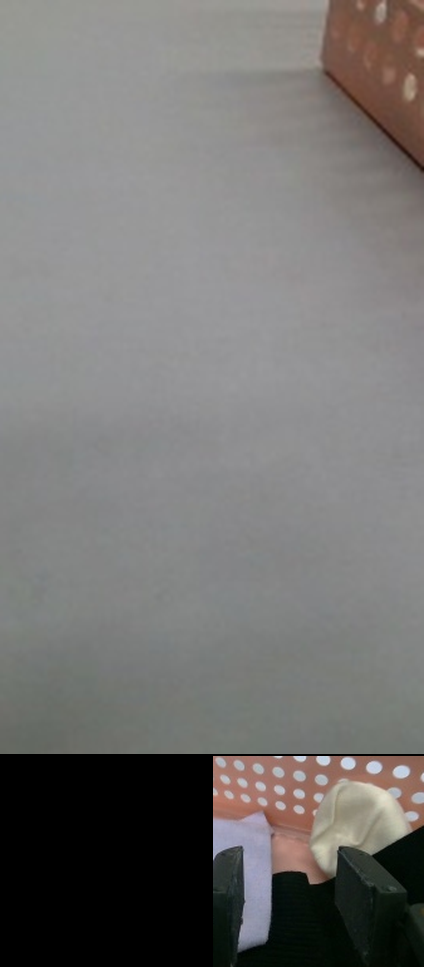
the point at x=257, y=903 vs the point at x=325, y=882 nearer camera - the point at x=257, y=903
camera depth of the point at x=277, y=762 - 18 centimetres
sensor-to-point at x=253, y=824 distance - 19 centimetres
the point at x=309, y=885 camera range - 18 centimetres
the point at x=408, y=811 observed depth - 18 centimetres
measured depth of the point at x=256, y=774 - 19 centimetres
